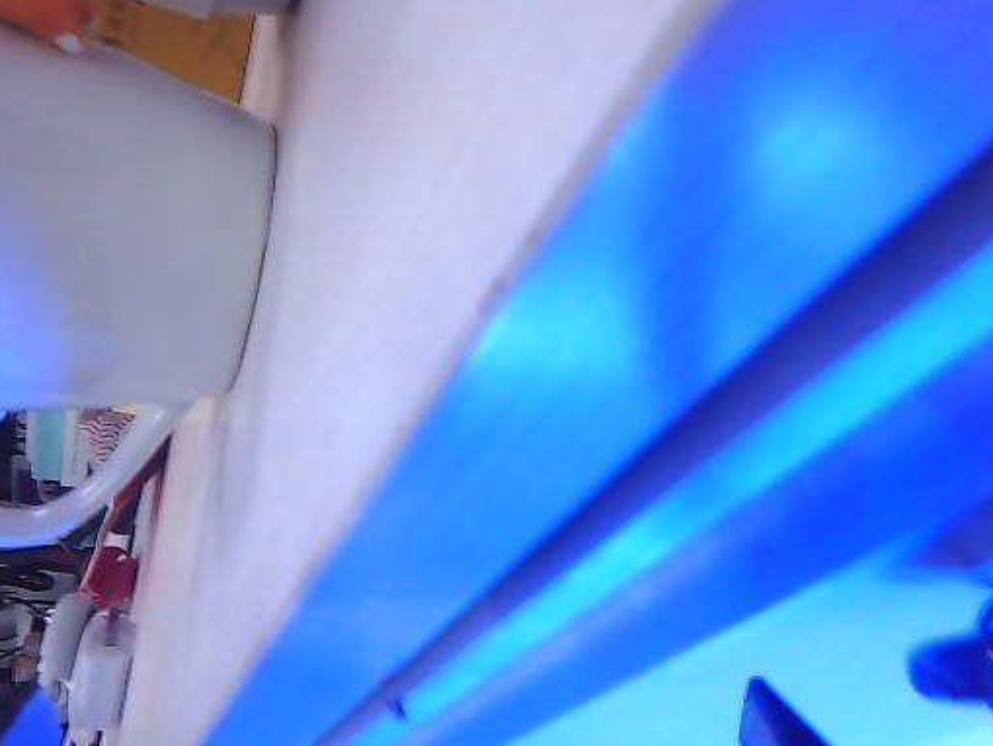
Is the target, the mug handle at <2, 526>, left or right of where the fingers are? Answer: left
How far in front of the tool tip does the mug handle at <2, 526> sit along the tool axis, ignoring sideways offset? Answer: 11.1 centimeters
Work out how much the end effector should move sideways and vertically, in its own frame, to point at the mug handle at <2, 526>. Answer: left by 11.9 centimeters, down by 8.5 centimeters
